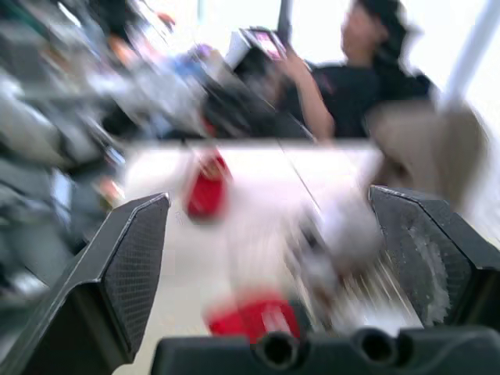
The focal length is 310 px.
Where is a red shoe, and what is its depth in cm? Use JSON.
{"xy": [207, 198], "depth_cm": 51.2}
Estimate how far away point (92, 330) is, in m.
0.061
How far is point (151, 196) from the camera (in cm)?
9.0
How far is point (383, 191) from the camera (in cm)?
9.7
